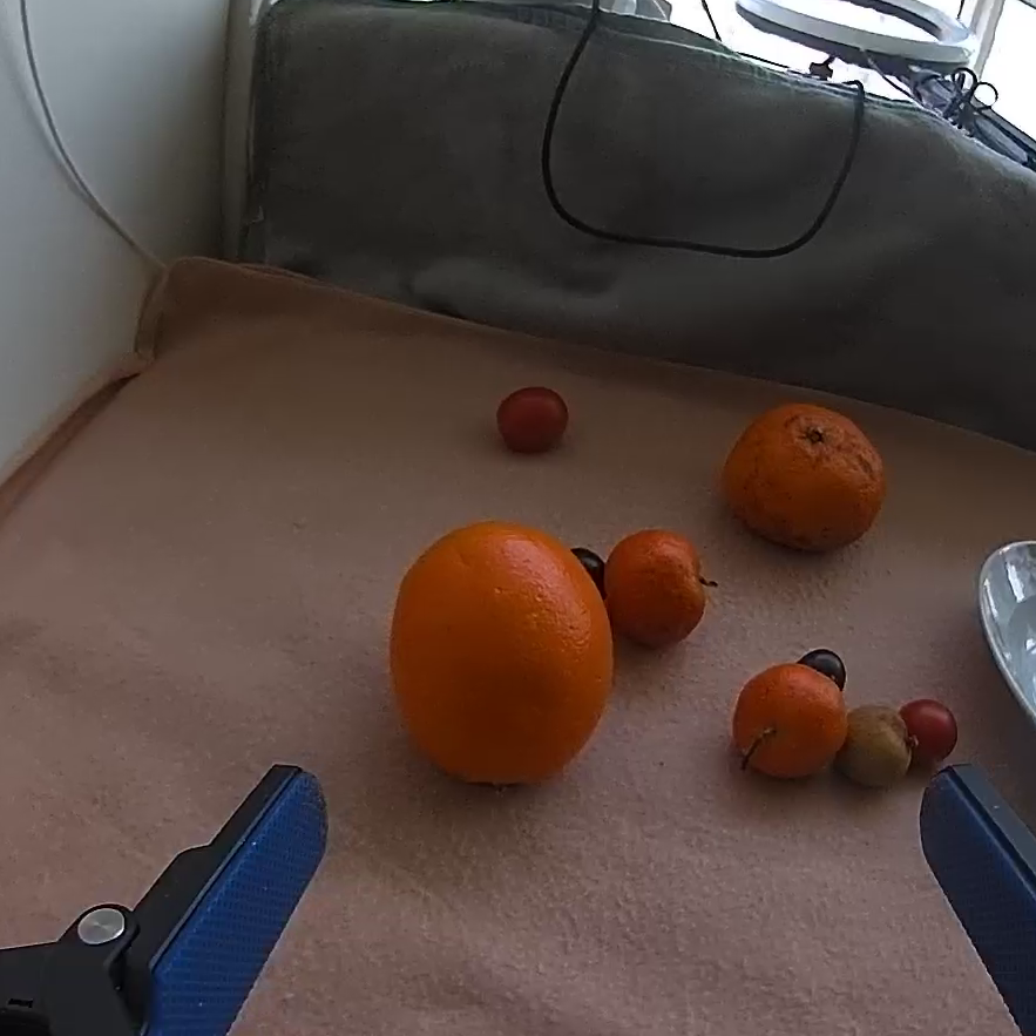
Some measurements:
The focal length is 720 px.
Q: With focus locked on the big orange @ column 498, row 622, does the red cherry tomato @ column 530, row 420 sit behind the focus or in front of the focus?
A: behind the focus
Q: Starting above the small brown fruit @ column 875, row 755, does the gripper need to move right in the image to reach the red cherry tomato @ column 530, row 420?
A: no
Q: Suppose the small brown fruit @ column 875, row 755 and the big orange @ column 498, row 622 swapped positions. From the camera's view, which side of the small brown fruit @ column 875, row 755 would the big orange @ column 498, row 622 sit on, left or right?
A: right
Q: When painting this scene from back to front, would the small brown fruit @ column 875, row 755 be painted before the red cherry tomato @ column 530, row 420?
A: no
